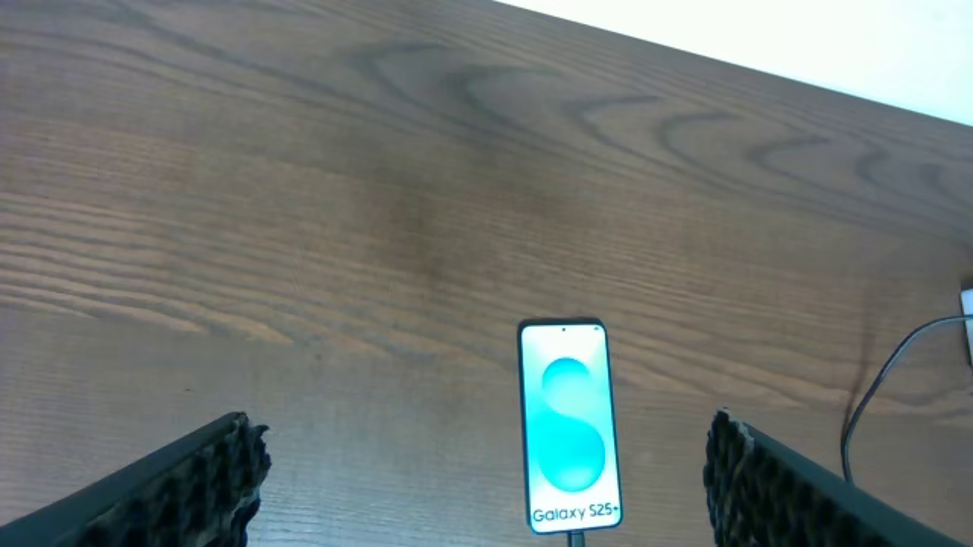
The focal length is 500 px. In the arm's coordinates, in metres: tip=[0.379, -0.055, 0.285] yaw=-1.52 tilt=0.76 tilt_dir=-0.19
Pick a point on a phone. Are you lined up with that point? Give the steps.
Phone: pixel (572, 479)
Where the gripper would land if lowered vertically: (400, 423)
Offset right in the image ≈ 0.132 m
Offset up in the image ≈ -0.040 m
Image right, in the arm's axes = (cos(yaw), sin(yaw)) = (cos(-1.52), sin(-1.52)) = (0.051, -0.999)
Image up, in the arm's axes = (-sin(yaw), cos(yaw)) = (0.999, 0.051)
Move = offset right · image right + offset up · image up = 0.132 · (0.051, -0.999) + (-0.040) · (0.999, 0.051) = (-0.033, -0.134) m
Target = tip + move = (0.379, -0.055) + (-0.033, -0.134) = (0.346, -0.189) m
Distance to move = √((-0.033)² + (-0.134)²) = 0.138 m
Lined up (within 0.02 m)? 0.138 ≥ 0.02, so no
